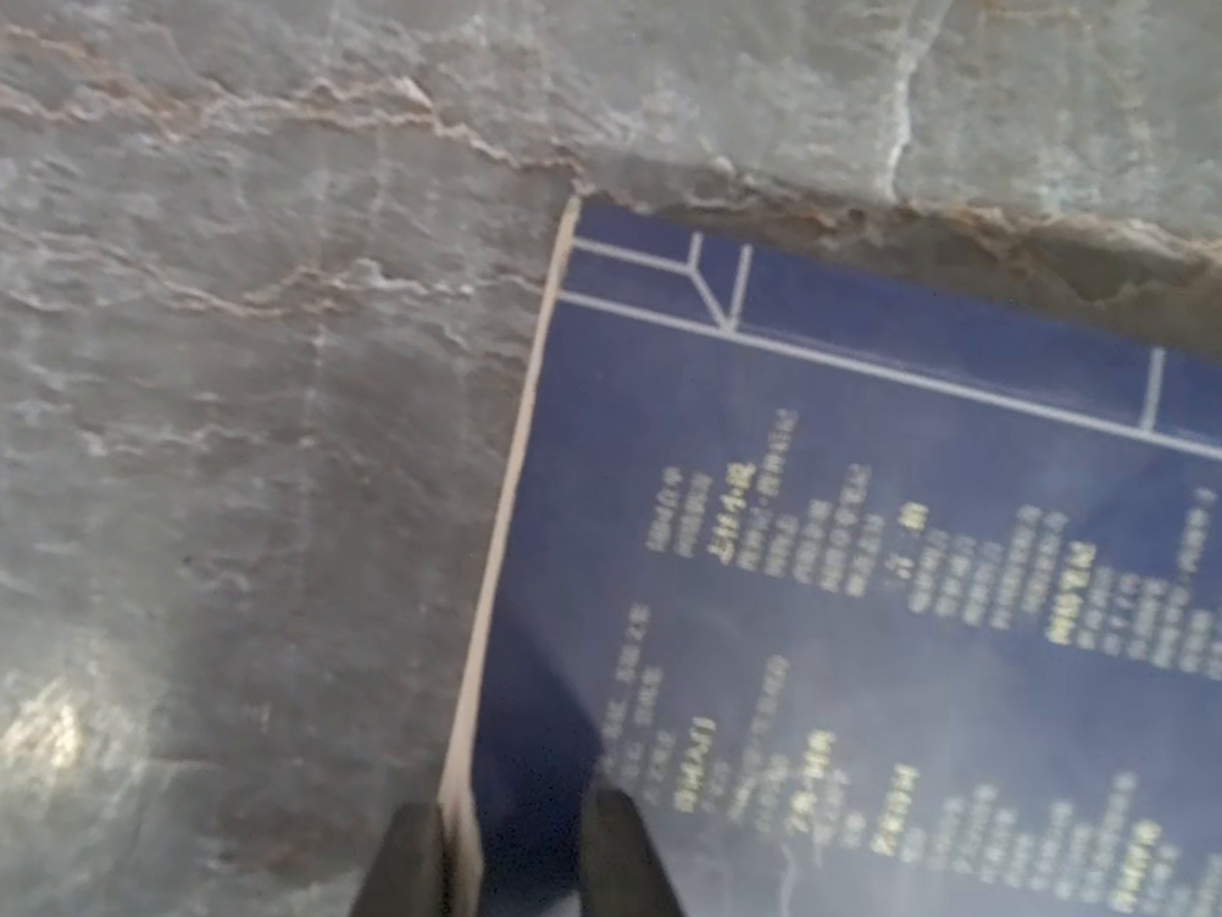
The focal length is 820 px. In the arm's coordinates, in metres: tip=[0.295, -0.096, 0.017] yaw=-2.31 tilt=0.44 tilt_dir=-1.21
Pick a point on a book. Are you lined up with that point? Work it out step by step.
Book: pixel (1095, 676)
Spot straight below the gripper: (490, 859)
Gap right in the image ≈ 0.071 m
Gap up in the image ≈ 0.017 m
Image right, in the arm's axes = (cos(yaw), sin(yaw)) = (cos(-2.31), sin(-2.31)) = (-0.674, -0.739)
Image up, in the arm's axes = (-sin(yaw), cos(yaw)) = (0.739, -0.674)
Move = gap right × image right + gap up × image up = 0.071 × (-0.674, -0.739) + 0.017 × (0.739, -0.674) = (-0.035, -0.064) m
Goal = tip + move = (0.295, -0.096) + (-0.035, -0.064) = (0.260, -0.160) m
Length of the move = √((-0.035)² + (-0.064)²) = 0.073 m
Lined up (within 0.02 m)? 0.073 ≥ 0.02, so no
